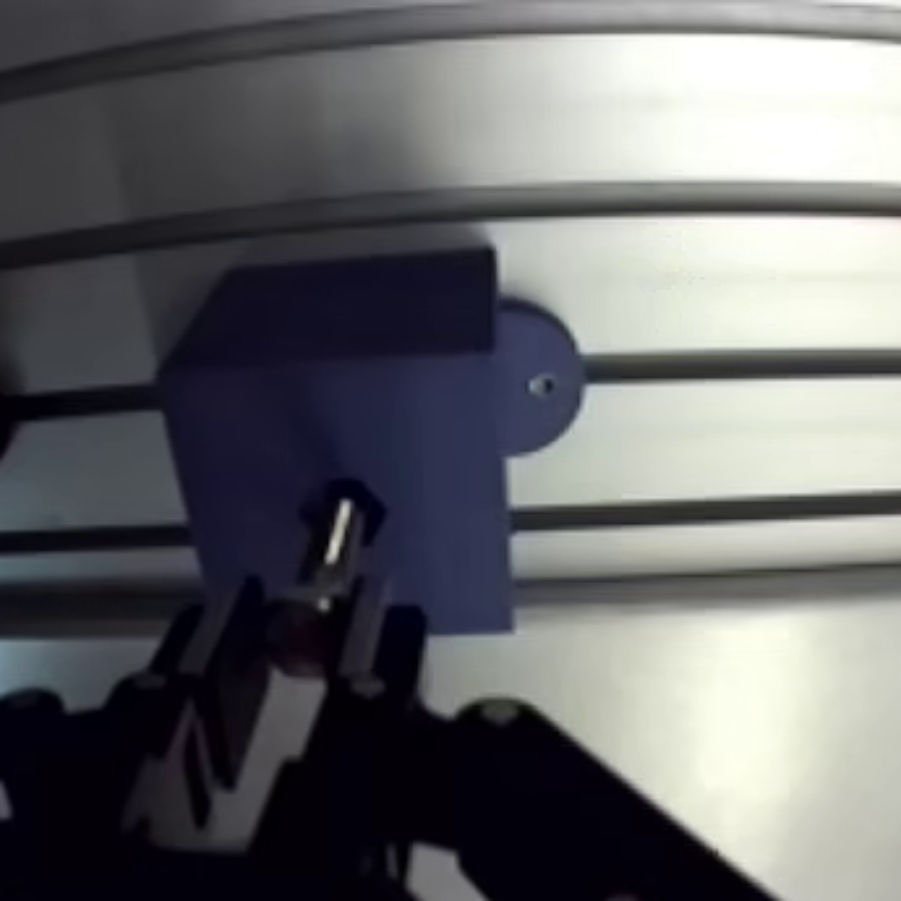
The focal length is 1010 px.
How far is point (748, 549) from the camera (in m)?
0.32
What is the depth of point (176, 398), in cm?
21.1
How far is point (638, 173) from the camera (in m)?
0.25
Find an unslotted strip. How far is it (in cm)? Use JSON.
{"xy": [803, 118], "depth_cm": 24.0}
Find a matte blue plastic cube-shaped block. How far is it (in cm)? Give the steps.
Location: (327, 372)
Edge pixels: (176, 457), (500, 440)
Size in pixels = √((500 − 176)² + (457 − 440)²) = 324 px
Actual size ≈ 7.3 cm
Depth = focal length × actual size / size in pixels = 1010 × 7.3 / 324 = 22.8 cm
